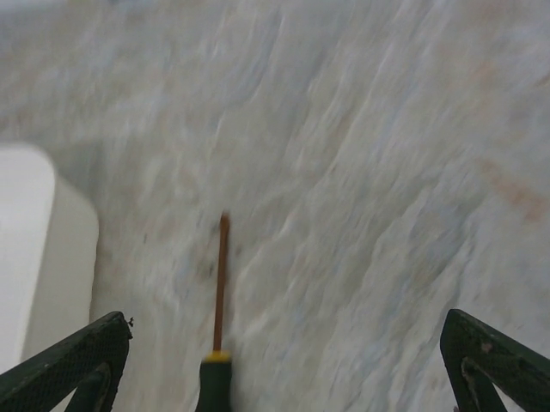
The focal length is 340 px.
Pushing the shallow white plastic bin at 48,223 from its right side in the image, would it travel toward the middle or the edge of the photo? the edge
Would a gripper entering from the right border of the photo reach the shallow white plastic bin at 48,223 sooner than one entering from the left border? no
